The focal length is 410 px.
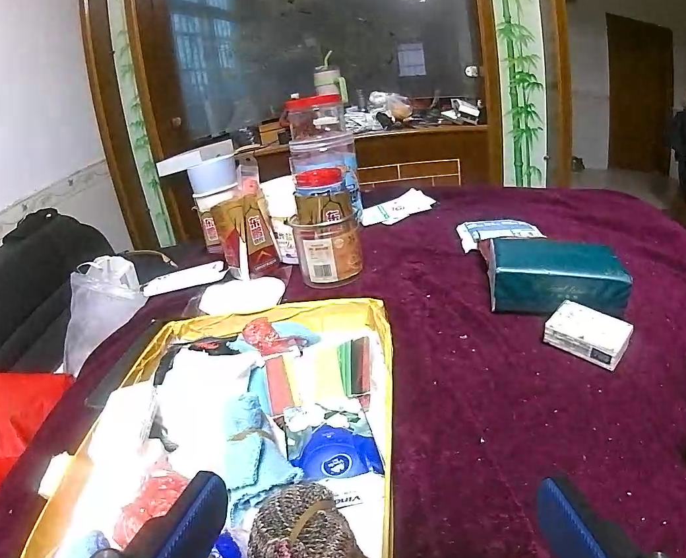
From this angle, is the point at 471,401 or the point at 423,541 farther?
the point at 471,401

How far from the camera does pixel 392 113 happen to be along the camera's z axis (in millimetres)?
1288

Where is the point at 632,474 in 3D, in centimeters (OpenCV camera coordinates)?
(19.0, 11.9, 19.3)

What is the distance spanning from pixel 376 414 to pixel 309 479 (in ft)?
0.255

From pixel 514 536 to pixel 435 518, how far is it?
0.161 feet

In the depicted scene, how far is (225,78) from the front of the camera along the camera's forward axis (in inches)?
57.07

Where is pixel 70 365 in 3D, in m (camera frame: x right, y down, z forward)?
(-0.730, 0.186, 0.885)

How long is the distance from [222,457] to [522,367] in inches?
9.64

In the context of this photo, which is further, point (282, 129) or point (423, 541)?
point (282, 129)

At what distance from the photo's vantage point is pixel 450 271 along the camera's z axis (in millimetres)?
482

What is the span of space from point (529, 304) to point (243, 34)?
150.8cm

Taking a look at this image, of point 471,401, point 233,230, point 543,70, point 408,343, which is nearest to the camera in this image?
point 471,401

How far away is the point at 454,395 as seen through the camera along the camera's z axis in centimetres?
29.4

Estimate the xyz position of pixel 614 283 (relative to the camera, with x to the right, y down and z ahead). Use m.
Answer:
(0.260, -0.007, 0.331)

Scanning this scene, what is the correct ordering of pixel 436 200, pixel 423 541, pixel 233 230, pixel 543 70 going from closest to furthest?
pixel 423 541 → pixel 233 230 → pixel 436 200 → pixel 543 70

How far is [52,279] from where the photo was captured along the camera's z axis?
1118 millimetres

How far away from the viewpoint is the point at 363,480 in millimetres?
204

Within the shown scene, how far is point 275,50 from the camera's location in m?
1.365

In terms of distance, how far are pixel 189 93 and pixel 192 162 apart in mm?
403

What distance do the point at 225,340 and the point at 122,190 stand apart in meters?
1.501

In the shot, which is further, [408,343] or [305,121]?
[305,121]

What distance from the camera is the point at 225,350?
35.3 centimetres

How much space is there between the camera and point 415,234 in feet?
1.995
